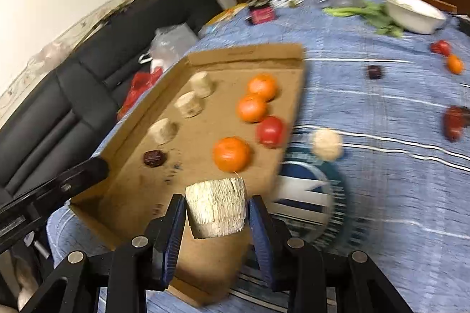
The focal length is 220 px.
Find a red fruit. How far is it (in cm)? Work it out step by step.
Pixel: (271, 131)
Edge pixels: (265, 147), (276, 117)
Size in pixels = sqrt((276 - 265)**2 + (147 - 117)**2) = 32 px
Physical size ~ 2.9 cm
Distance from the camera = focal length * physical size / size in pixels = 220 * 2.9 / 32 = 19.9 cm
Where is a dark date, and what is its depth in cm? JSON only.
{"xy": [154, 158], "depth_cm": 23.9}
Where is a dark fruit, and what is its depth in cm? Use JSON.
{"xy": [375, 72], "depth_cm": 21.2}
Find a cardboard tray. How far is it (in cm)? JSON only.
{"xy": [290, 54], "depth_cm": 27.0}
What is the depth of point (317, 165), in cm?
18.1
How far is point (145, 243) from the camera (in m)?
0.076
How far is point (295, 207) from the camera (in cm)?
16.6
